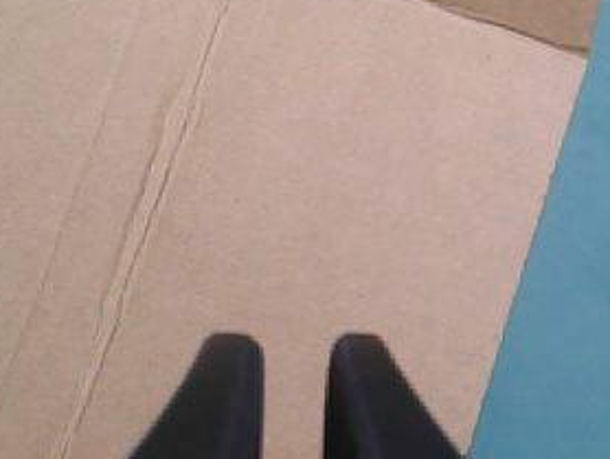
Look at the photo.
Please estimate how far the spot at pixel (402, 227) lies from the spot at pixel (349, 157). Report lengths in millimeters. Answer: Around 24 mm
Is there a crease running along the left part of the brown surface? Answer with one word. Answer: Yes
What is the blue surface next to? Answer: The blue surface is next to a piece of brown cardboard.
please estimate depth for the spot at pixel (349, 157)
Report lengths in millimeters. Answer: Around 294 mm
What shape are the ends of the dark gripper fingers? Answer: The finger ends are blunt with rounded corners, and the fingers widen toward the bottom of the photo.
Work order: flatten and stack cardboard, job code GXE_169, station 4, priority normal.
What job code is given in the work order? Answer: GXE_169
